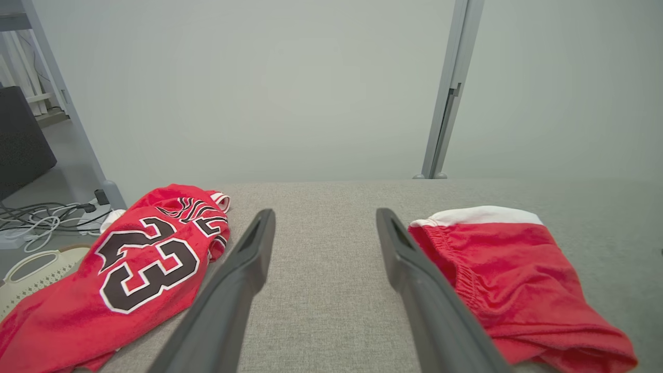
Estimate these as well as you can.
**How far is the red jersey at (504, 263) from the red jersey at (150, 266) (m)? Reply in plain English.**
The red jersey at (150, 266) lies at a distance from the red jersey at (504, 263) of about 0.321 m.

